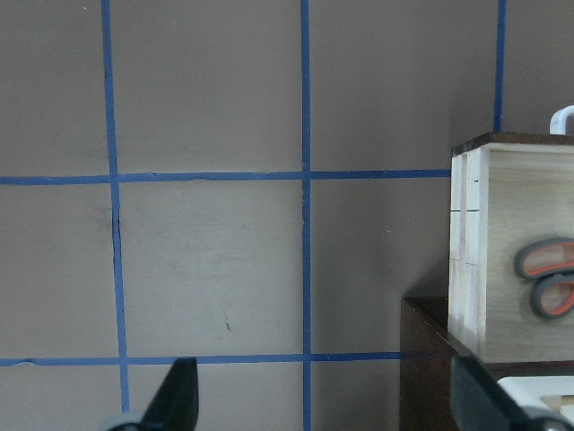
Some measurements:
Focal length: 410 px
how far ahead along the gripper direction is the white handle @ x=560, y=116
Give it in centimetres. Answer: Approximately 23.7 cm.
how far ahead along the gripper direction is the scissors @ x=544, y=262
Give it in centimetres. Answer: Approximately 25.6 cm.
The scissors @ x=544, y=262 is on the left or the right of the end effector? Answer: Right.
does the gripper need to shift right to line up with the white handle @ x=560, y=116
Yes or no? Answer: Yes.
